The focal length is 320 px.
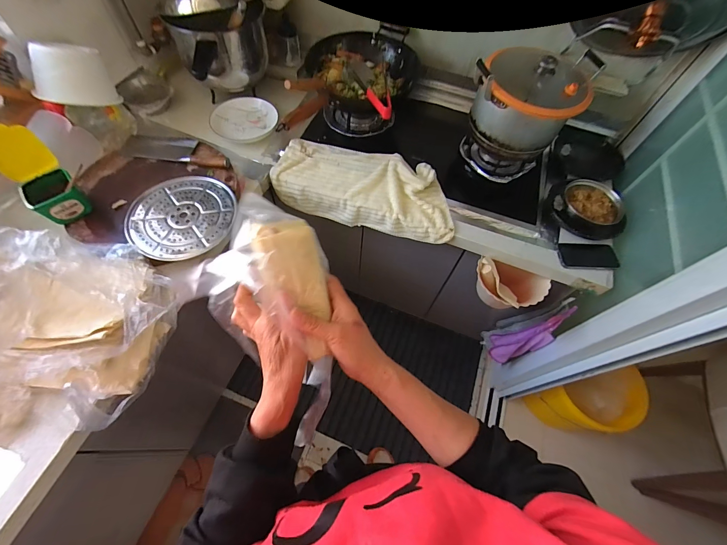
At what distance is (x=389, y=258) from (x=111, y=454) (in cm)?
136.6

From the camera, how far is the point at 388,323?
1590 millimetres

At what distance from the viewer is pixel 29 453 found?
562mm

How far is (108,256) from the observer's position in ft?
2.243

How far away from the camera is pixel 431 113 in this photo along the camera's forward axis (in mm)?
1161

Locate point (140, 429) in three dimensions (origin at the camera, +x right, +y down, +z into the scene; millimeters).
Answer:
(-936, 658, 1329)

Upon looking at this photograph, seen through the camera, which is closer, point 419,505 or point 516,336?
point 419,505

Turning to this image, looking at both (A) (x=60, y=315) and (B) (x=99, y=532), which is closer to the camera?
(A) (x=60, y=315)

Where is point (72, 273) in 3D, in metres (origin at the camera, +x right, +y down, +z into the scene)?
(-0.573, 0.003, 0.623)

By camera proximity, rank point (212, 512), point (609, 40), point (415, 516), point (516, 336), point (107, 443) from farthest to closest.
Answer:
point (107, 443)
point (516, 336)
point (609, 40)
point (212, 512)
point (415, 516)

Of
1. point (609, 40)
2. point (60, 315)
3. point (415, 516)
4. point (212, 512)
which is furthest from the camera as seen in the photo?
point (609, 40)

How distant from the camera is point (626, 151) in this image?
3.324 ft

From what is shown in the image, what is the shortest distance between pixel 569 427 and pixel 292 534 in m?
1.401

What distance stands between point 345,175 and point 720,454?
5.027ft

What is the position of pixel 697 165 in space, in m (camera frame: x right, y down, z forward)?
(0.742, -0.237, 0.702)

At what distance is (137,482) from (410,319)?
4.386 ft

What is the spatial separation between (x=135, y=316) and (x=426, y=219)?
0.690 meters

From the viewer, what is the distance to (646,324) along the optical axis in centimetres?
71.9

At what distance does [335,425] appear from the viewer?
1.365 meters

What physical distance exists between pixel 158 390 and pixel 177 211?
0.977 metres

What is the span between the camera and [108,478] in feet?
4.098

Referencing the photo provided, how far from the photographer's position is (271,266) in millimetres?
337
